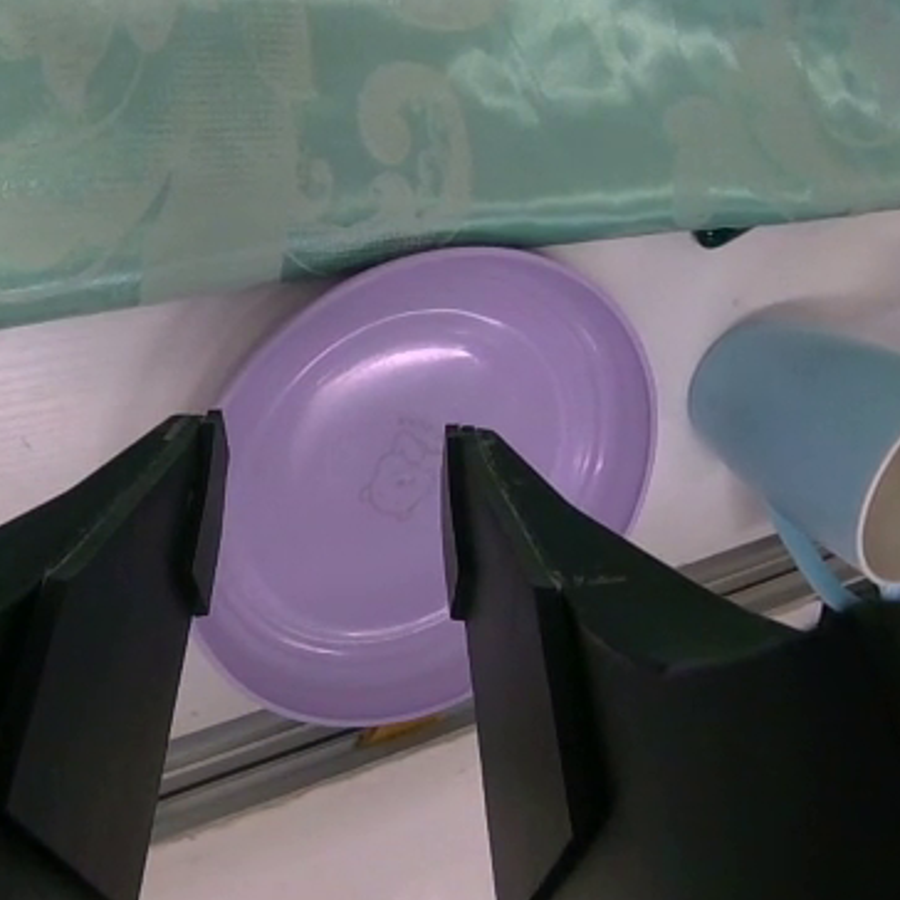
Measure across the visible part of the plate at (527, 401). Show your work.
True size ≈ 19.4 cm
Edge pixels: (224, 671), (590, 282)
Size in the image = √((590 − 224)² + (671 − 282)²) = 534 px
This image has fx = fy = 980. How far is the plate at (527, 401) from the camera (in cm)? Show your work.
Depth = focal length × true size ÷ size in the image = 980 × 19.4 ÷ 534 = 35.6 cm
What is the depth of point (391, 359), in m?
0.35
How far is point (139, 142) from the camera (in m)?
0.29
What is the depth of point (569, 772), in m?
0.07
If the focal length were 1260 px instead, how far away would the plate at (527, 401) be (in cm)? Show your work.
Depth = focal length × true size ÷ size in the image = 1260 × 19.4 ÷ 534 = 45.8 cm
